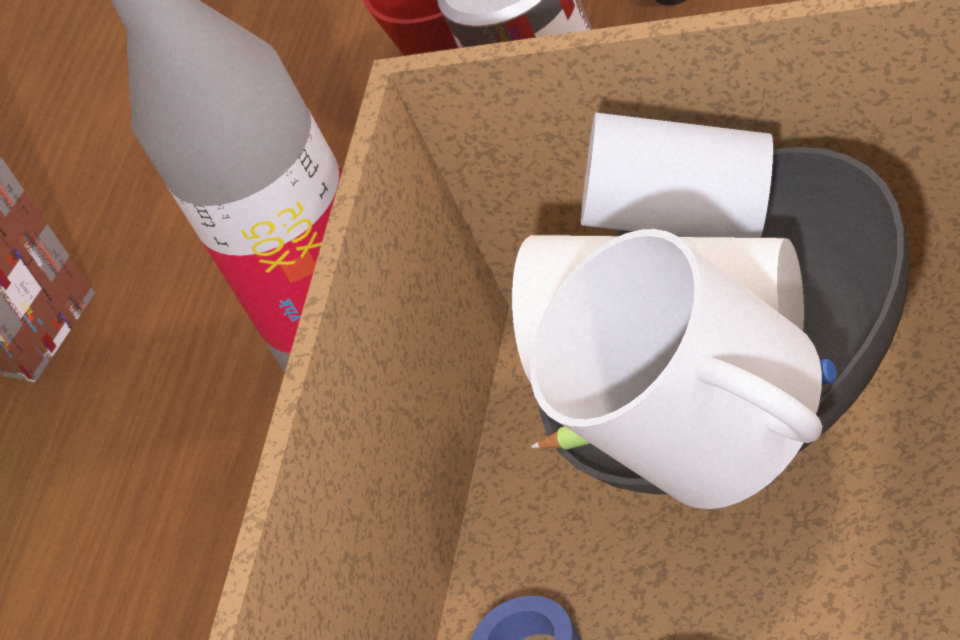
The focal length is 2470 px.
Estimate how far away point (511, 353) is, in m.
1.23
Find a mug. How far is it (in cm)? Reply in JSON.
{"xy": [706, 389], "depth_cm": 92.1}
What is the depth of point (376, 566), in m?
1.07
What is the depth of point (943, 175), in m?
1.12
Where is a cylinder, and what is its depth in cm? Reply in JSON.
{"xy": [676, 178], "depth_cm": 105.5}
